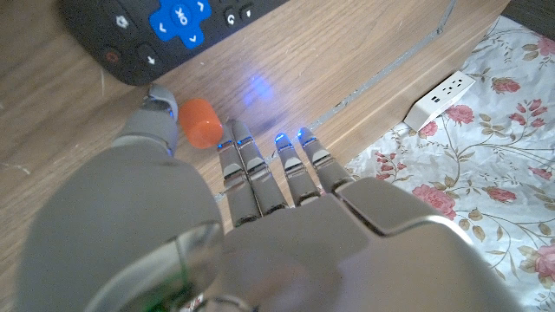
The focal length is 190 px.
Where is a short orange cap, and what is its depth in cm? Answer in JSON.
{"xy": [201, 123], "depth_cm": 13.5}
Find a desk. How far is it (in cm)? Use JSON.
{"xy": [373, 60], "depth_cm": 23.9}
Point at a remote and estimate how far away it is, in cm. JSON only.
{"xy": [165, 25], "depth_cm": 8.9}
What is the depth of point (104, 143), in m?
0.131
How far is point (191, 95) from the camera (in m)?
0.141
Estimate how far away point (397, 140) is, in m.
0.495
